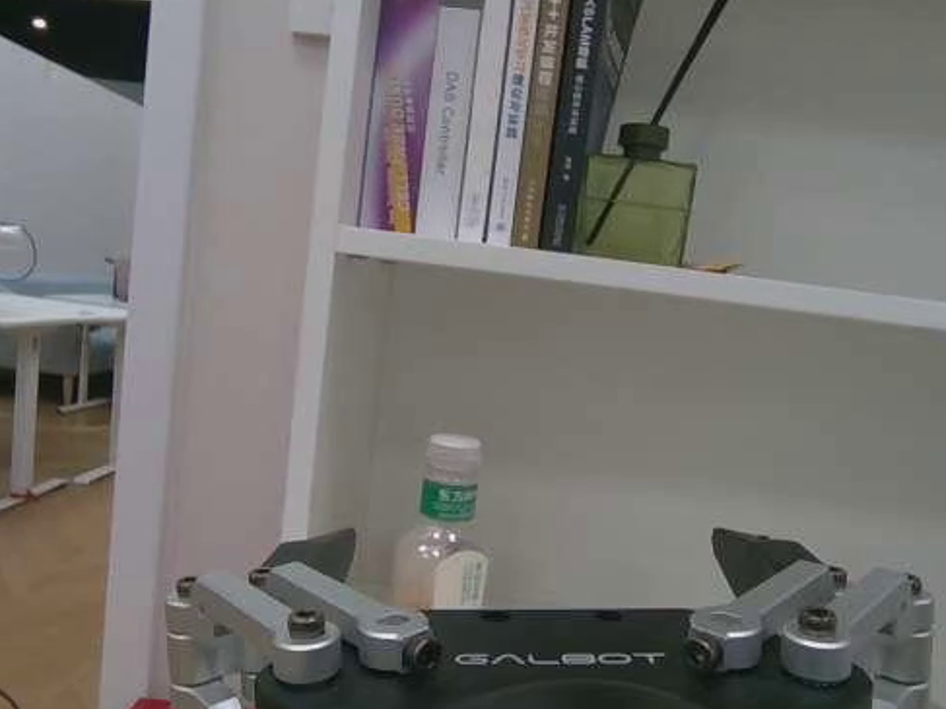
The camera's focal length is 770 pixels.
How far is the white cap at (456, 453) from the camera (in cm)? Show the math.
Actual size: about 3.9 cm
Edges: (426, 453), (480, 453)
Size in the image = 480 - 426 = 54 px
Distance from the camera = focal length * actual size / size in the image = 770 * 3.9 / 54 = 55.6 cm
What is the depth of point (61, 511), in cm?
287.7
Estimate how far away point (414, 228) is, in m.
0.575
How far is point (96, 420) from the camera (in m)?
4.126
